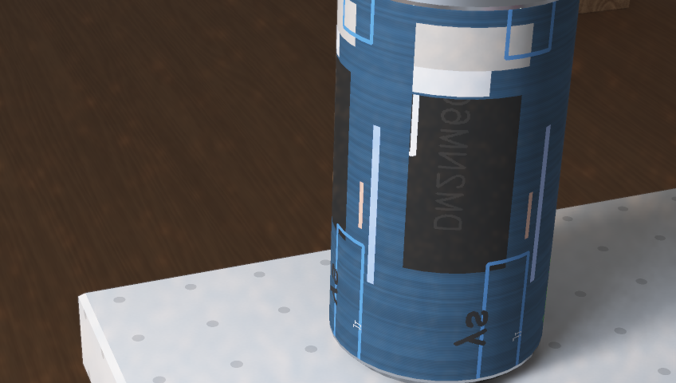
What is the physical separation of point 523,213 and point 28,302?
1.59 meters

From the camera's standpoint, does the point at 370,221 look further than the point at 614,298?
No

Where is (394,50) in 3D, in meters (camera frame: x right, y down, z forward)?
(0.015, -0.036, 0.345)

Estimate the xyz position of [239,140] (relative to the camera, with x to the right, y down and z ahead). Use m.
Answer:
(-0.176, -0.092, 2.381)

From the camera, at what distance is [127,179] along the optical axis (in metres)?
2.23

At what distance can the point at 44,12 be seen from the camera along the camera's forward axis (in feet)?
9.72

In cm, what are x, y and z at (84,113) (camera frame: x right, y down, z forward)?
(-46.9, -14.4, 246.8)

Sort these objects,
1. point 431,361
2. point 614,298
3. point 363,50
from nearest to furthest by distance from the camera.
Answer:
point 363,50 < point 431,361 < point 614,298

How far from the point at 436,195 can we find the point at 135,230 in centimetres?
174.8

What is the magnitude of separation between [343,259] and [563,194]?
1.87 meters

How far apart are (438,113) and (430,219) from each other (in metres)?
0.03

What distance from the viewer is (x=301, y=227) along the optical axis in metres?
2.10

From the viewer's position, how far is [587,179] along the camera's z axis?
2276 mm

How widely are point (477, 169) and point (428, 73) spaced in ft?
0.10

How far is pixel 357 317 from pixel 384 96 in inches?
2.83

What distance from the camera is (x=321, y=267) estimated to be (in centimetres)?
45.1

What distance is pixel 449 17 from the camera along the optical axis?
0.34m

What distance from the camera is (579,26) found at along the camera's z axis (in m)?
2.97

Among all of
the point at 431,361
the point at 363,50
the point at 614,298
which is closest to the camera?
the point at 363,50

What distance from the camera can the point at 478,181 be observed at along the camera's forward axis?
0.36 m

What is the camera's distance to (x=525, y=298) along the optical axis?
383 millimetres

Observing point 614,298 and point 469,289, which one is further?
point 614,298
